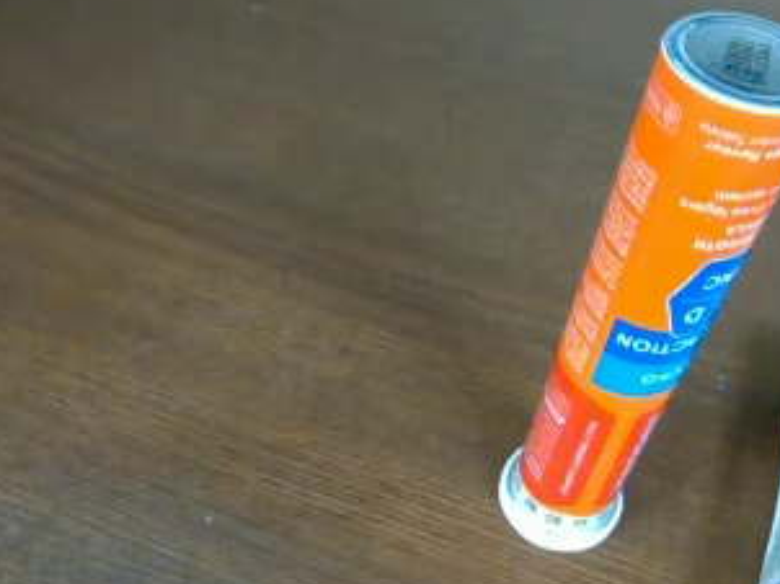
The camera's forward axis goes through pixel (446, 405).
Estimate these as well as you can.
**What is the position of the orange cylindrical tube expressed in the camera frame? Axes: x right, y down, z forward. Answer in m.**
(0.047, -0.050, 0.130)

